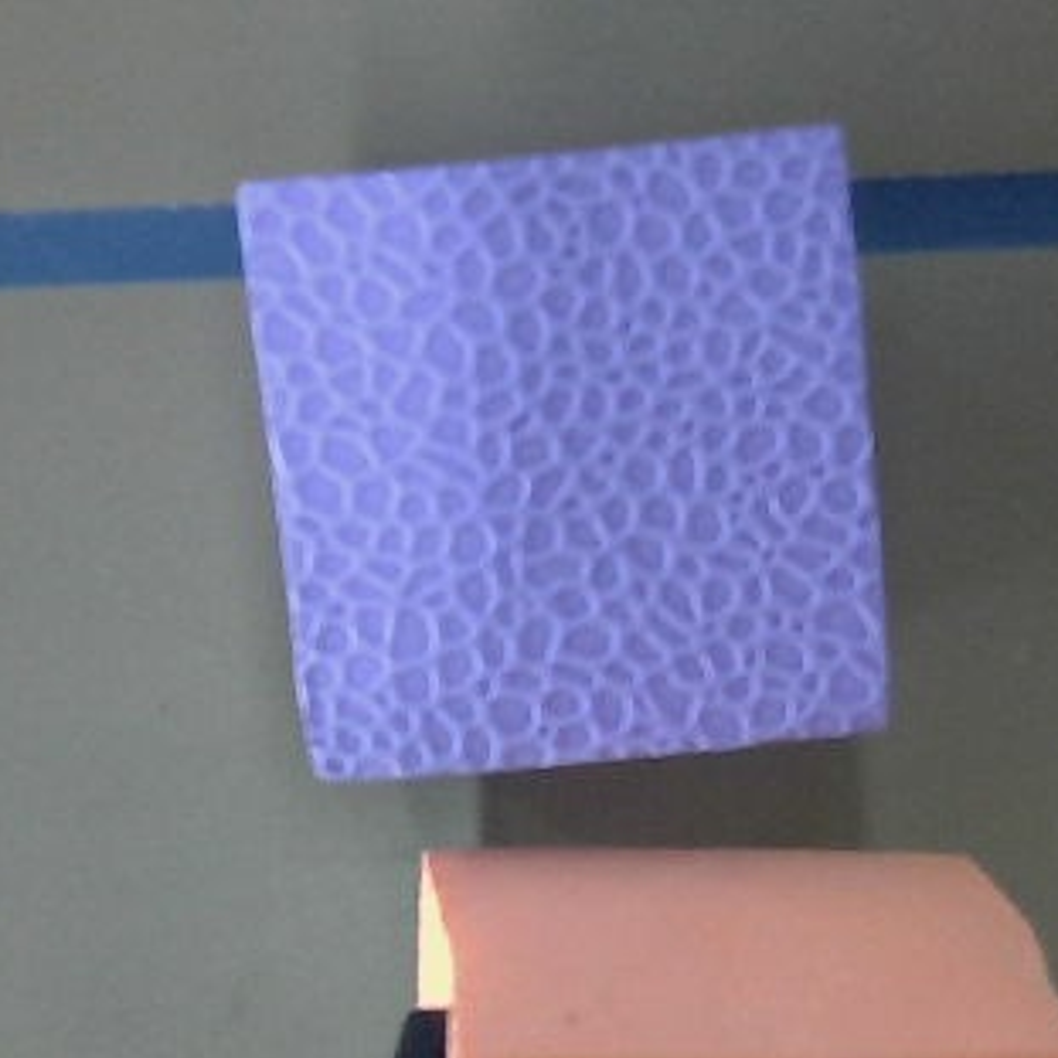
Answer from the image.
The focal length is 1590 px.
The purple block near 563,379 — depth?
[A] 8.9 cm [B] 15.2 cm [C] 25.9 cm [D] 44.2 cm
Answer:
B
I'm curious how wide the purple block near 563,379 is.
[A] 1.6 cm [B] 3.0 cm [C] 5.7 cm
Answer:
C
